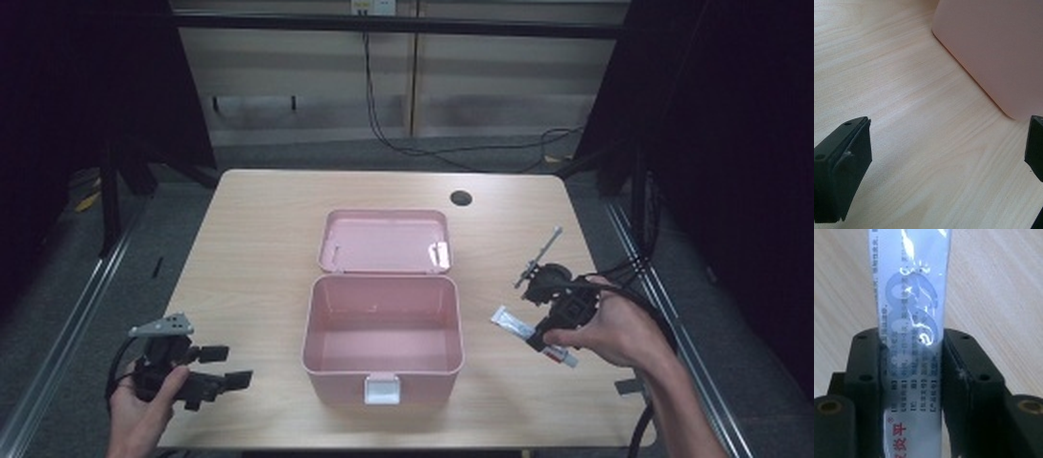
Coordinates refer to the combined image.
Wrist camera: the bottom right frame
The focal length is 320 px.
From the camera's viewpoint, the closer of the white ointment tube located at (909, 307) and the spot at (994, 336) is the white ointment tube located at (909, 307).
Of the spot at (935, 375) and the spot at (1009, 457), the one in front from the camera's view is the spot at (1009, 457).
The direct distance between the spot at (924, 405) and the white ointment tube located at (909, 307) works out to 30 millimetres.
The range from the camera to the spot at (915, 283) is 89 millimetres.
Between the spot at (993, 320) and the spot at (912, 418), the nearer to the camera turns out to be the spot at (912, 418).
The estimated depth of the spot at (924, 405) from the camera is 99 millimetres.
